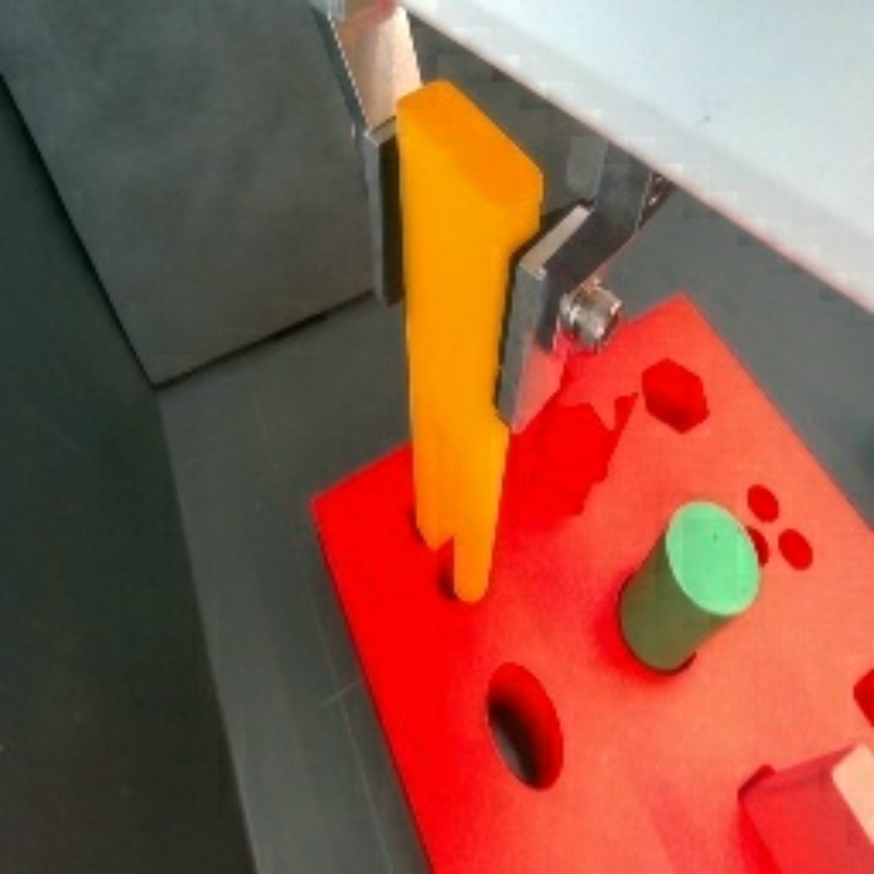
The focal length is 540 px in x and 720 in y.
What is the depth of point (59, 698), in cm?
17.3
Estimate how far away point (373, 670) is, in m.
0.217
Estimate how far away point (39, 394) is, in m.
0.223
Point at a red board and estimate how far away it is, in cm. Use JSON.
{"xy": [646, 769], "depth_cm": 20.3}
